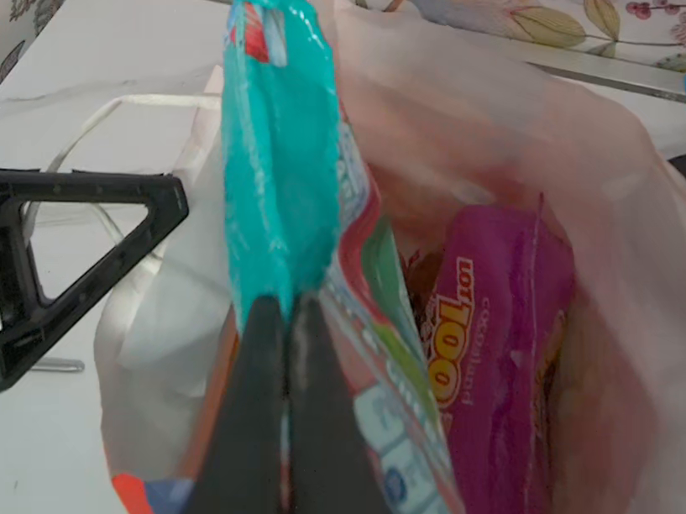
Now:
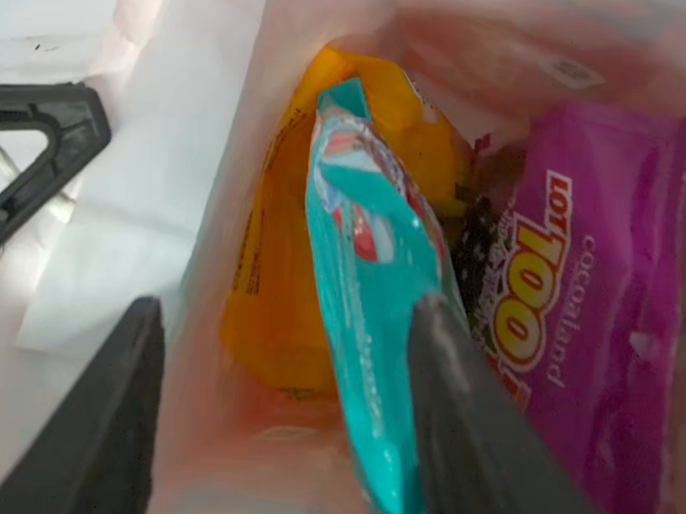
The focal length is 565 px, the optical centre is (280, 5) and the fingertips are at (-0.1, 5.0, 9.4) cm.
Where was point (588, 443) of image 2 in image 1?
[490, 439]
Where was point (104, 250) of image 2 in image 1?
[176, 299]
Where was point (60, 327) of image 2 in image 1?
[147, 353]
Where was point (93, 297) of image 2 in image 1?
[167, 334]
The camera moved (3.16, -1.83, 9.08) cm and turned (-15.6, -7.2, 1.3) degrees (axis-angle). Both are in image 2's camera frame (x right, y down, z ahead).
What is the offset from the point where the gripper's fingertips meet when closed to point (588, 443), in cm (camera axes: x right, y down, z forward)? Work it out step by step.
In image 1: (490, 439)
Lens distortion: small
Corrected for the turn = (490, 439) rotated by (15.6, 7.2, -1.3) degrees = (544, 243)
Shift in y = 243 - 443 = -200 px
Pixels from centre = 243 - 5 = 238 px
Depth = (focal length * move down - pixels from centre * move ahead) / shift = (565 * (-1.83) - 238 * 9.08) / (-200) = (-1033.95 - 2161.04) / (-200) = -3194.99 / (-200) = 16.0 cm
Right of the camera ≈ 8.8 cm
Down from the camera ≈ 11.7 cm
Offset = (right, down, depth) - fingertips = (8.8, 11.7, 16.0) - (-0.1, 5.0, 9.4) = (8.9, 6.7, 6.6) cm
Would the fingertips close on that exact spot? no
